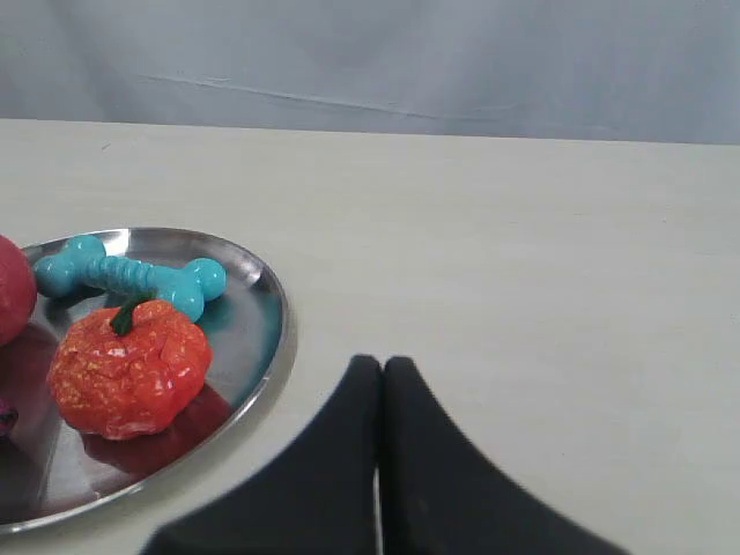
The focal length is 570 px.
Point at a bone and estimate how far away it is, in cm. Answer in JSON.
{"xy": [130, 278], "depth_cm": 40.3}
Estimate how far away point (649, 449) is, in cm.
31.4
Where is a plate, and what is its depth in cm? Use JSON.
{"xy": [260, 331], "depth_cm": 38.5}
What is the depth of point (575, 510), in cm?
28.5
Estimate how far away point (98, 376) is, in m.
0.297
